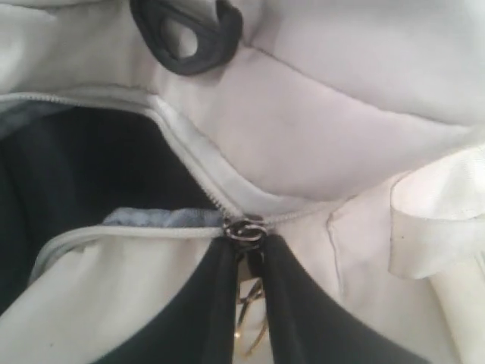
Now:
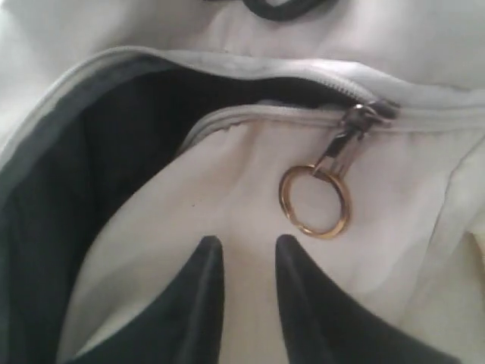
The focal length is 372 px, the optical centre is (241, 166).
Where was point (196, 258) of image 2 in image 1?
on the gripper
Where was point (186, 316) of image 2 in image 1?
on the gripper
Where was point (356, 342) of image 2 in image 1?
on the gripper
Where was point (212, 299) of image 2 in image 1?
on the gripper
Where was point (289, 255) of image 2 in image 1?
on the gripper
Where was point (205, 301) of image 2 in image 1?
on the gripper
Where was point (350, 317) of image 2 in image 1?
on the gripper
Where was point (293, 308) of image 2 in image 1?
on the gripper
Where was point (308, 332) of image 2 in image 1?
on the gripper
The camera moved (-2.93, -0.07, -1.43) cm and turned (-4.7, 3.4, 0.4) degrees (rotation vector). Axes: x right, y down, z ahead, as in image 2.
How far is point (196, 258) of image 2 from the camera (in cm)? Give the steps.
Match in image 1: it moves with the camera, so can't triangulate
Depth ≈ 10.1 cm
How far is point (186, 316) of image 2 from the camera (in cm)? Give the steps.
Match in image 1: it moves with the camera, so can't triangulate
Depth ≈ 7.5 cm
